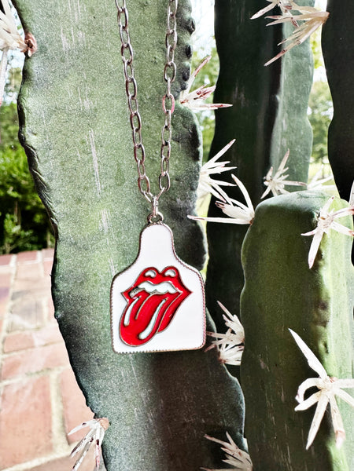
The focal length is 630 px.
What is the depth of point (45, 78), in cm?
21.6
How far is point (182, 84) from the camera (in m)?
0.24
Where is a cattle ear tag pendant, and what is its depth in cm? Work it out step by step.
Pixel: (156, 299)
Endpoints: (156, 351), (160, 224)
Apparent size = √((160 - 156)² + (351 - 224)²) = 127 px
Physical size ≈ 4.6 cm
Depth = focal length · physical size / apparent size = 630 · 4.6 / 127 = 22.8 cm
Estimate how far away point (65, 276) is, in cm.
22.8
